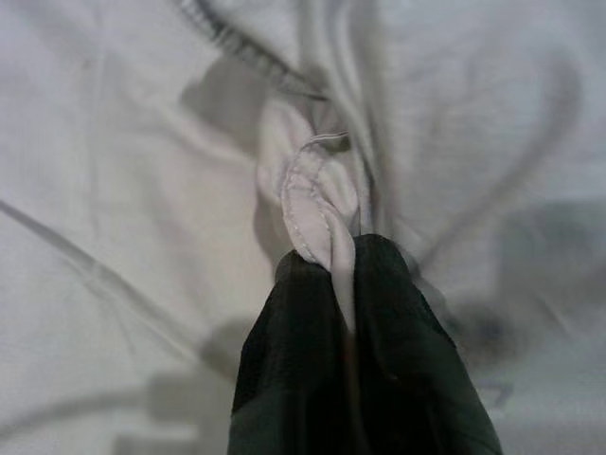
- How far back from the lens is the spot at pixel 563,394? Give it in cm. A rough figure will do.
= 8
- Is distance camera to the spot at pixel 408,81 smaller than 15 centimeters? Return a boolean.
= true
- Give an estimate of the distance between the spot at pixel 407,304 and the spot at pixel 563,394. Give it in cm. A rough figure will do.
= 4
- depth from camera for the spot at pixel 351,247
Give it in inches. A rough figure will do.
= 3
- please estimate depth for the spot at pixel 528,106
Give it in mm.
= 77
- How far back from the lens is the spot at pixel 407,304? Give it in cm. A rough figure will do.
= 7
